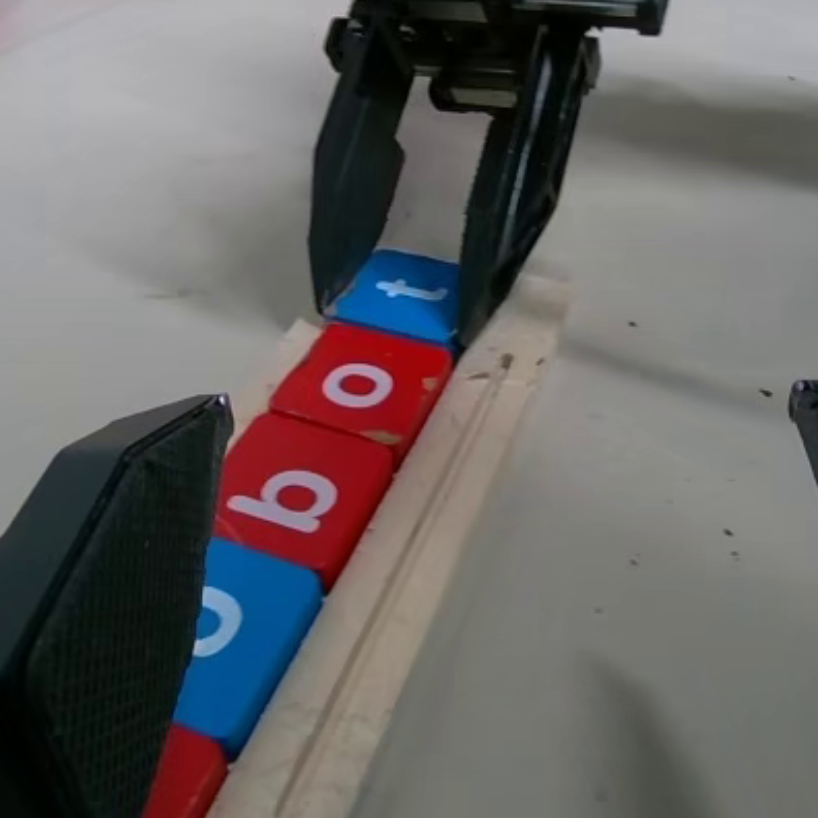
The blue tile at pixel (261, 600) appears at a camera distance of 133 millimetres.
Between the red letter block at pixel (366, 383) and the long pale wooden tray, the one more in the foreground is the long pale wooden tray.
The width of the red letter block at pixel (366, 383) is 30 millimetres.
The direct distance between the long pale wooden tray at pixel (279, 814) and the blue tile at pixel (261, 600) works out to 33 millimetres.
